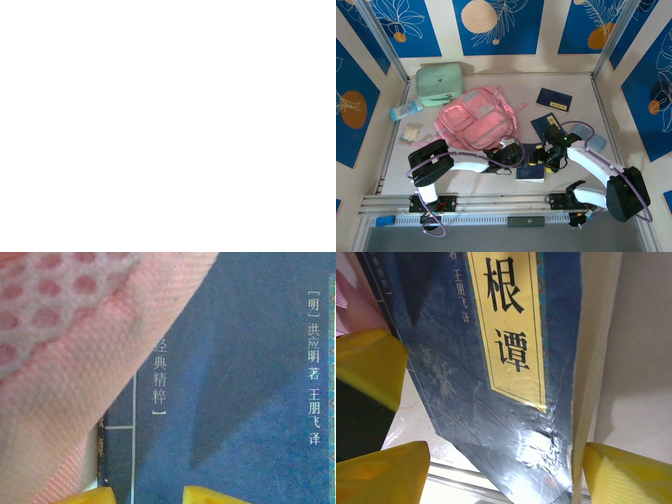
Give an estimate of the distance between the surface at [300, 415] and the blue book at [244, 393]. Reply in plain English.

In the real scene, the surface at [300, 415] and the blue book at [244, 393] are separated by 2 centimeters, point to point.

distance camera the surface at [249, 430]
Reply in plain English.

Measured from the camera, the surface at [249, 430] is 11 centimeters away.

What's the distance from my viewpoint to the surface at [300, 415]? Reply in plain English.

As far as I can tell, the surface at [300, 415] is 12 centimeters from the camera.

Looking at this photo, what's the depth of the surface at [169, 345]? Reply in plain English.

The scene depth at the surface at [169, 345] is 10 centimeters.

Is the surface at [271, 292] more than 9 centimeters from where the picture was taken? Answer yes or no.

Yes.

Estimate depth: the surface at [304, 400]. Reply in plain English.

The camera is separated from the surface at [304, 400] by 12 centimeters.

Estimate the camera's range to the blue book at [244, 393]. Reply in plain English.

The depth of the blue book at [244, 393] is 11 centimeters.

please estimate depth for the surface at [218, 473]
Reply in plain English.

The distance between the lens and the surface at [218, 473] is 10 centimeters.

